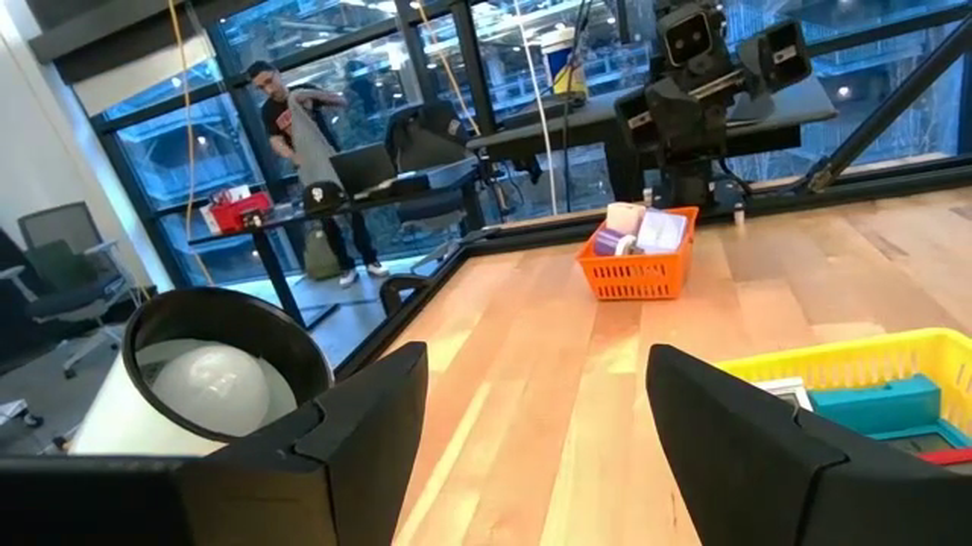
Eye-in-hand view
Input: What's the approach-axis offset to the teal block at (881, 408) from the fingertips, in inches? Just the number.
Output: 5.4
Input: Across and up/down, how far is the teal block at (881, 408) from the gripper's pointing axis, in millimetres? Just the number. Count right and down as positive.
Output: 210, 108
